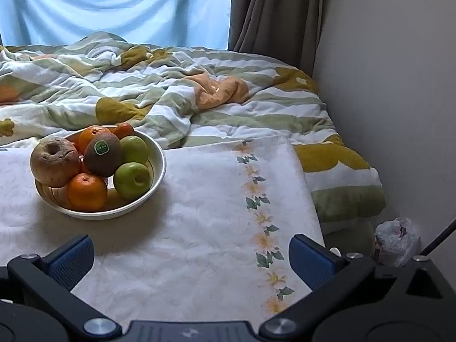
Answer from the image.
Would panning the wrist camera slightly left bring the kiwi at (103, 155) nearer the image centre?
yes
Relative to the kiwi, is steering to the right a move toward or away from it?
away from
